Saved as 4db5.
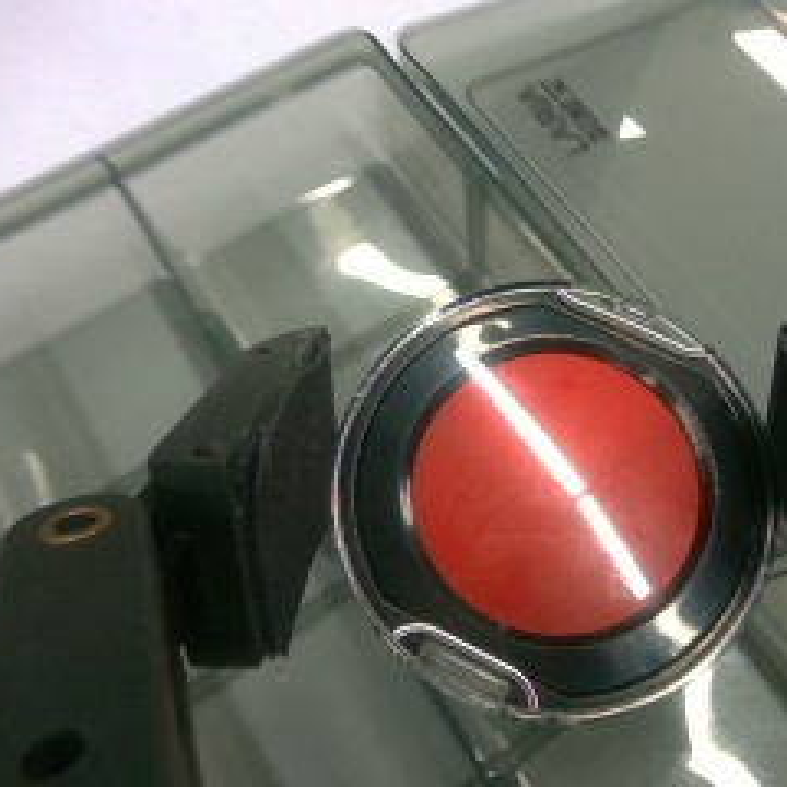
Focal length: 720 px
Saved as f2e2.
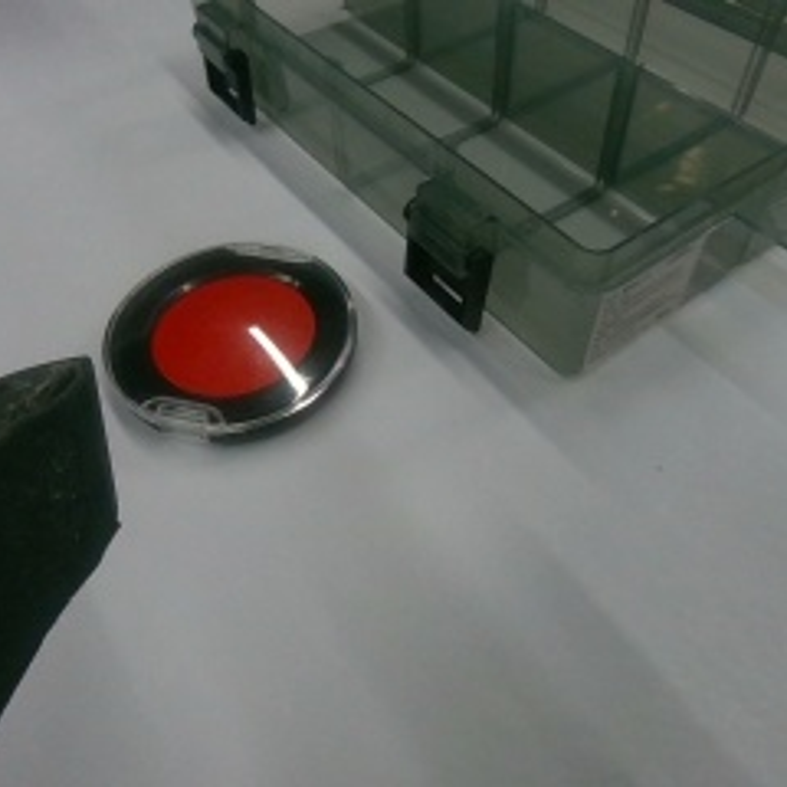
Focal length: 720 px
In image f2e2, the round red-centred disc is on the left.
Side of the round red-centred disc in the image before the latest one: right.
